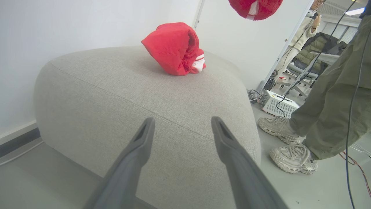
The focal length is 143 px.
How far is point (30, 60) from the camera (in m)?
0.38
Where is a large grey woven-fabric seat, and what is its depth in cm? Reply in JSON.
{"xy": [144, 92], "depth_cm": 28.6}
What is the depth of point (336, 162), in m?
0.95
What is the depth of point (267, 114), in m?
1.28
